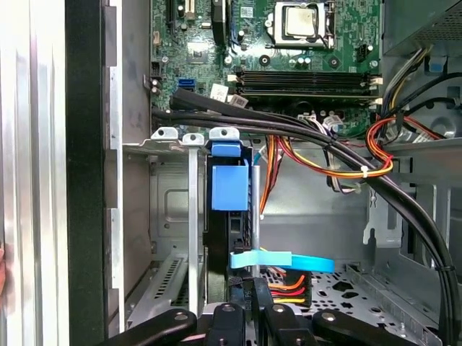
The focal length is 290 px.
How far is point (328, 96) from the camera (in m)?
0.274
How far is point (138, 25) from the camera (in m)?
0.260
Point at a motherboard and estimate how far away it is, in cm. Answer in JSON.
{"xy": [299, 59], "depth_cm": 30.0}
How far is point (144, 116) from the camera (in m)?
0.286
